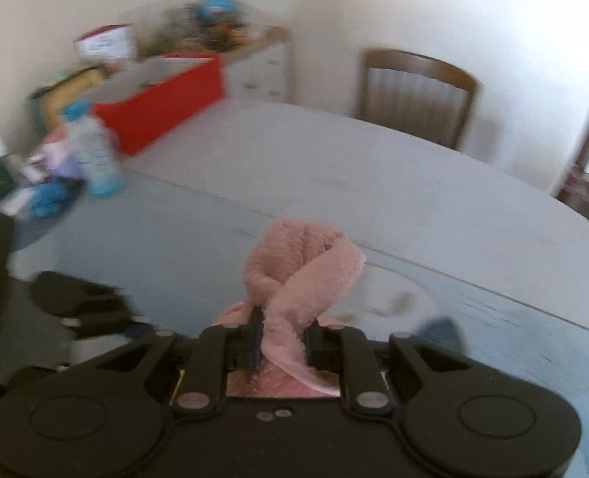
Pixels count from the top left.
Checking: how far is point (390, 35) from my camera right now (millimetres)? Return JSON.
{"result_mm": 911}

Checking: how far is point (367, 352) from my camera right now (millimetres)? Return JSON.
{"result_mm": 80}

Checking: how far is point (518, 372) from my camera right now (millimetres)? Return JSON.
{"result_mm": 237}

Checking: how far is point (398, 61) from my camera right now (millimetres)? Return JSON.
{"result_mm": 919}

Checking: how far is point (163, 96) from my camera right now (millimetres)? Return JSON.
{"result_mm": 489}

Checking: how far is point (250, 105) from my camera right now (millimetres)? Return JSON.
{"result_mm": 611}

